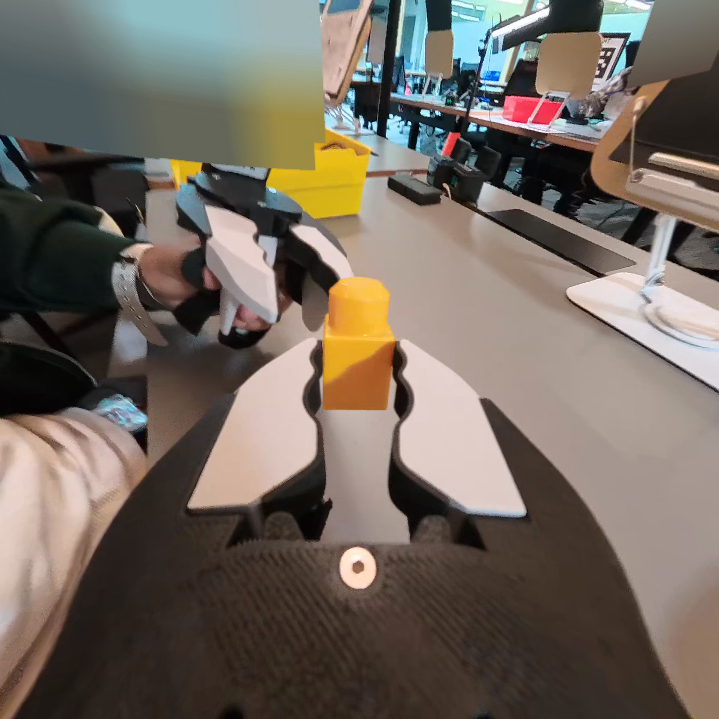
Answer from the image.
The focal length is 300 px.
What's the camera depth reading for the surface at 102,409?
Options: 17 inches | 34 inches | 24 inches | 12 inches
12 inches
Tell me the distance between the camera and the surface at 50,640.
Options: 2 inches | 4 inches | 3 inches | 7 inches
7 inches
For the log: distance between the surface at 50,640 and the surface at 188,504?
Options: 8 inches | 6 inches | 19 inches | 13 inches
8 inches
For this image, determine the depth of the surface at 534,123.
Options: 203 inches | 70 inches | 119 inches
70 inches
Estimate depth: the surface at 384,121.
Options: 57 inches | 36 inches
57 inches
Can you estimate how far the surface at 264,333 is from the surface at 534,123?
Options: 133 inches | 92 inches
92 inches
